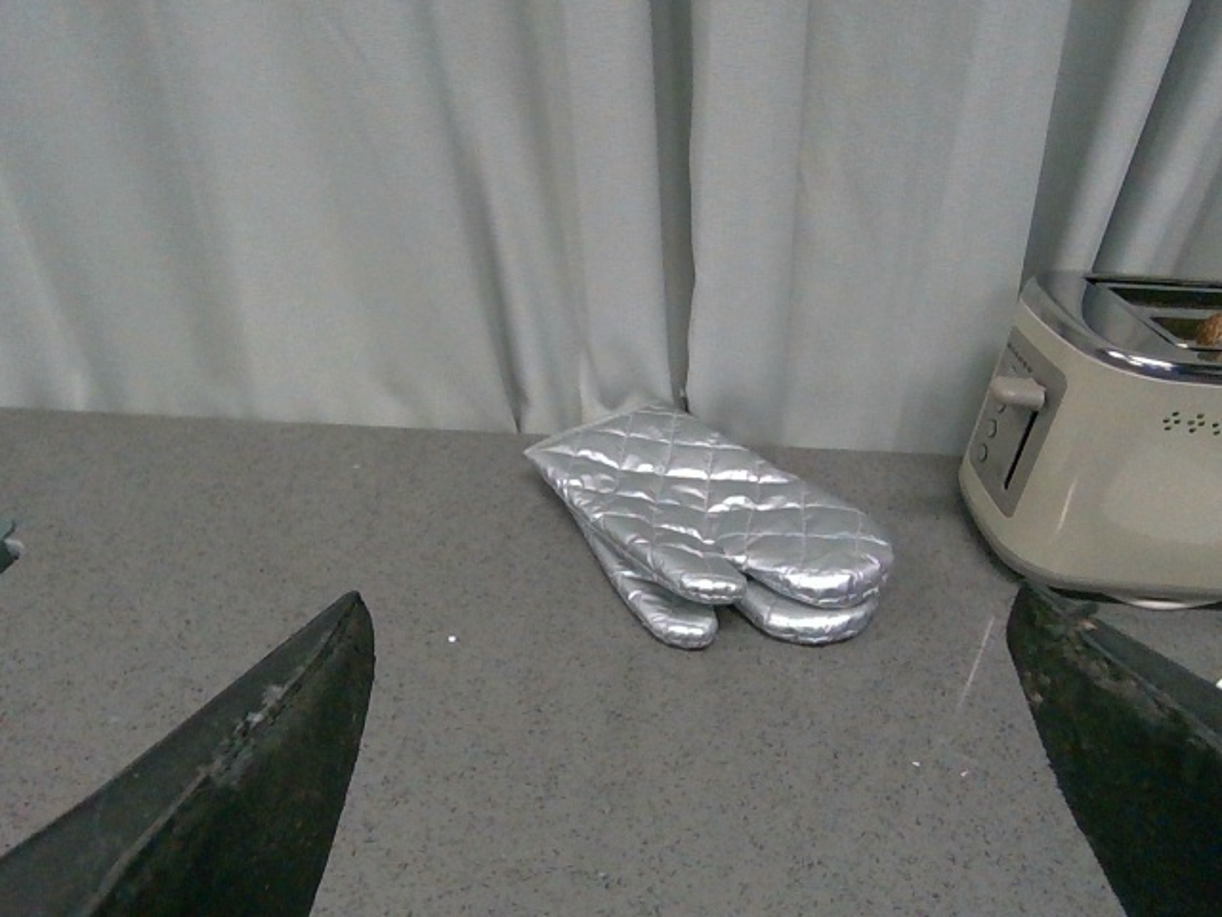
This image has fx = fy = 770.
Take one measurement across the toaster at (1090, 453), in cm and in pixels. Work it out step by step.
Real size ≈ 22.1 cm
Endpoints: (1090, 276), (1090, 591)
Size in pixels = 591 − 276 = 315 px
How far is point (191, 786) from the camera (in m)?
0.065
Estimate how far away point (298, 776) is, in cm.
7.8
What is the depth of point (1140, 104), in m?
0.525
